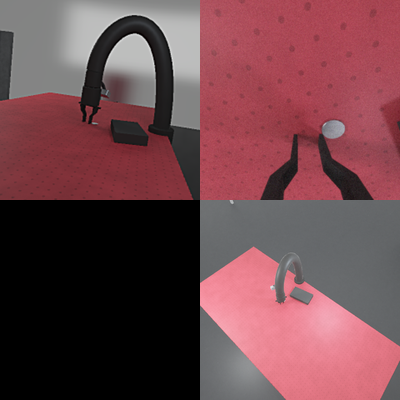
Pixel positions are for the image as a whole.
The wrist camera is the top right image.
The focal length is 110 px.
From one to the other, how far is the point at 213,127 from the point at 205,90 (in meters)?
0.042

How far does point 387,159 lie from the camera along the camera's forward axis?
13.2 centimetres

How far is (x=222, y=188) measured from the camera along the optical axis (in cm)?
16.7

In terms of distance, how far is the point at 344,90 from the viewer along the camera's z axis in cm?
9.8

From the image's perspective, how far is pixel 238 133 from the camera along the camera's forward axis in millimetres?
122

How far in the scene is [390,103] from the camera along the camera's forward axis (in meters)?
0.102

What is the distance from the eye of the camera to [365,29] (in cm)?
8.0

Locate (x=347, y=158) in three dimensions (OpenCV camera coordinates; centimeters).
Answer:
(5.6, 7.0, 13.3)

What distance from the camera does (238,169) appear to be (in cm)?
14.7

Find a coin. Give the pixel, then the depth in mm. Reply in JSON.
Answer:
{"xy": [333, 129], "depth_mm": 113}

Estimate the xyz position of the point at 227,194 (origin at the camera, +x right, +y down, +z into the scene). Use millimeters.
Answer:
(-113, 148, 174)

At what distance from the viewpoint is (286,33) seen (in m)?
0.082

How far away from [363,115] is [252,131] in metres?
0.112
